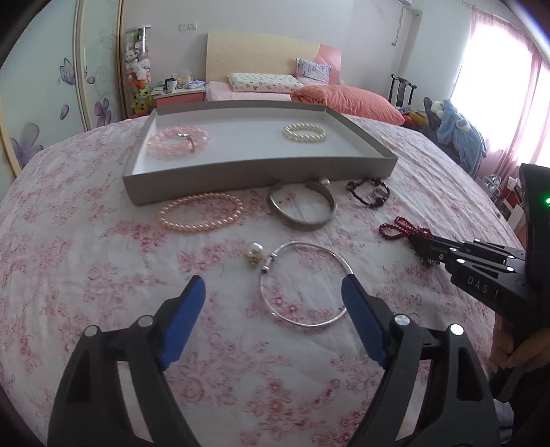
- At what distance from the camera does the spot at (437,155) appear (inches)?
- 17.4 in
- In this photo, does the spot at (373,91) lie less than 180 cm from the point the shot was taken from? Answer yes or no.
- No
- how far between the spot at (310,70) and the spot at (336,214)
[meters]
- 2.242 m
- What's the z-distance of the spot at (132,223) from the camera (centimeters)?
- 15.8 cm
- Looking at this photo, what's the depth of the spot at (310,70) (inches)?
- 68.8 in
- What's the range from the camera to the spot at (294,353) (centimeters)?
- 11.2 cm
